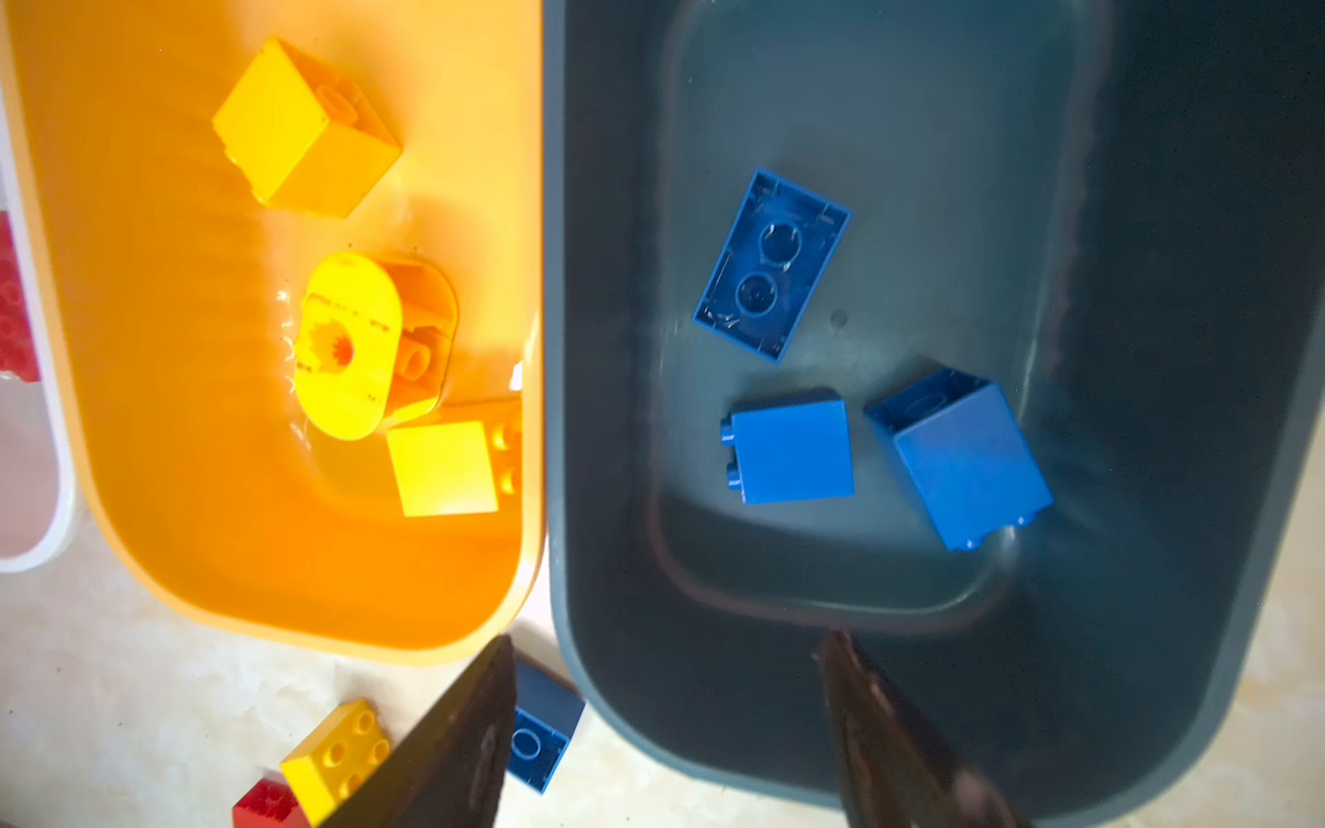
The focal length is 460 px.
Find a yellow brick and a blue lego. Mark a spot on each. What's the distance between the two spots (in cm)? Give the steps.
Yellow brick: pixel (310, 145), depth ≈ 15.4 cm
Blue lego: pixel (789, 228), depth ≈ 14.4 cm
Difference across the image ≈ 15.9 cm
Depth difference = 15.4 - 14.4 = 1.0 cm
Straight-line distance = √(difference across the image² + depth difference²) = √(15.9² + 1.0²) = 15.9 cm
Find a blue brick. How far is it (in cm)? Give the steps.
Position in the image: (789, 441)
Edges: (735, 458), (849, 445)
Span in the image = √((849 - 735)² + (458 - 445)²) = 115 px
Actual span ≈ 3.8 cm
Distance = focal length × actual span / span in the image = 460 × 3.8 / 115 = 15.2 cm
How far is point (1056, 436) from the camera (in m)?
0.154
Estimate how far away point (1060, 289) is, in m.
0.150
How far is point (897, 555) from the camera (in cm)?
17.6
